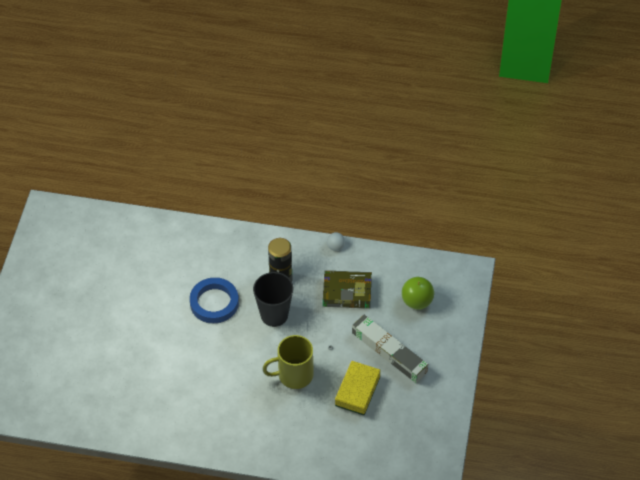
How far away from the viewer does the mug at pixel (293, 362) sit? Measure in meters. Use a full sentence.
From the lens, the mug at pixel (293, 362) is about 3.71 m away.
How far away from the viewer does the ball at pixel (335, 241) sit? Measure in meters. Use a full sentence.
From the lens, the ball at pixel (335, 241) is about 3.86 m away.
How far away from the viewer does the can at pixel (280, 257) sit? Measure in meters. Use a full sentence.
From the lens, the can at pixel (280, 257) is about 3.73 m away.
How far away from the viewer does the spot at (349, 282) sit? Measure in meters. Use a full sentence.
From the lens, the spot at (349, 282) is about 3.81 m away.
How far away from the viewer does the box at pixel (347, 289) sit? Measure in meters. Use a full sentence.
From the lens, the box at pixel (347, 289) is about 3.79 m away.
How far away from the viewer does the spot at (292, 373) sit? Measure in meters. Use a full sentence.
From the lens, the spot at (292, 373) is about 3.62 m away.
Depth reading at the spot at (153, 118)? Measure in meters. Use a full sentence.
In this image, the depth of the spot at (153, 118) is roughly 5.07 m.
